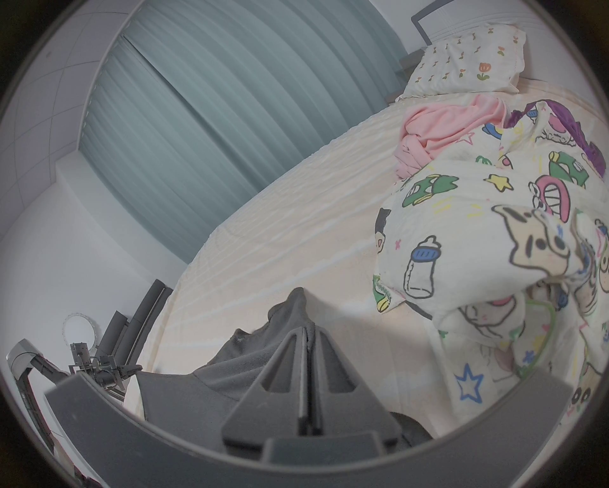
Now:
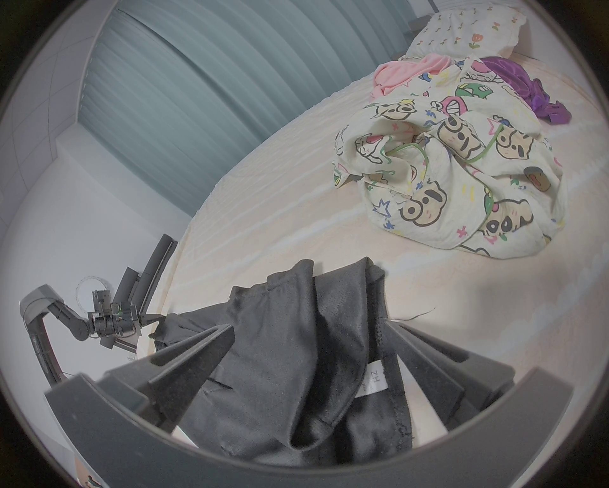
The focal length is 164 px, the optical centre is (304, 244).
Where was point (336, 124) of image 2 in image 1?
[349, 182]
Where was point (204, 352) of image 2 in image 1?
on the gripper
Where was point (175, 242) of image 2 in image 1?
[167, 289]
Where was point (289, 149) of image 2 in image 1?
[290, 210]
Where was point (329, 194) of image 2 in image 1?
[371, 326]
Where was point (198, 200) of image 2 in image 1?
[192, 246]
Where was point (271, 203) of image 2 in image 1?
[273, 304]
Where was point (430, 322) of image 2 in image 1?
out of view
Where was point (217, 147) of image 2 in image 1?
[212, 194]
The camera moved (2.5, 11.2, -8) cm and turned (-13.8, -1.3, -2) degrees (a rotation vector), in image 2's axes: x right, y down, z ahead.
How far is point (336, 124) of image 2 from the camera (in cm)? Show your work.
In image 1: (349, 182)
Lens distortion: too large to triangulate
Estimated depth ~ 37.6 cm
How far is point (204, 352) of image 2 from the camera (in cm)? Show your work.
In image 1: it moves with the camera, so can't triangulate
Estimated depth ~ 6.0 cm
